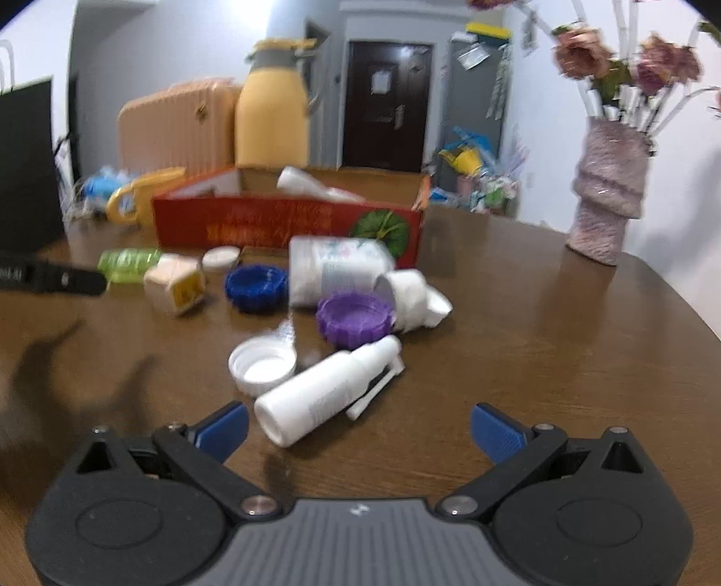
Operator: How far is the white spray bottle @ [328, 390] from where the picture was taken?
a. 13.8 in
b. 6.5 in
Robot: b. 6.5 in
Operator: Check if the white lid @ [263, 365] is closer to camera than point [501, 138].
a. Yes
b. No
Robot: a. Yes
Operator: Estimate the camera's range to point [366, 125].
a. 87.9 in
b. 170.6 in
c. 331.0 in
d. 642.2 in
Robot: b. 170.6 in
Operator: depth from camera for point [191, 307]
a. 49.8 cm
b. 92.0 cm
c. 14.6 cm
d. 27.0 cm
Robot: d. 27.0 cm
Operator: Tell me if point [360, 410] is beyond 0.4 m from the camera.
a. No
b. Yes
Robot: a. No
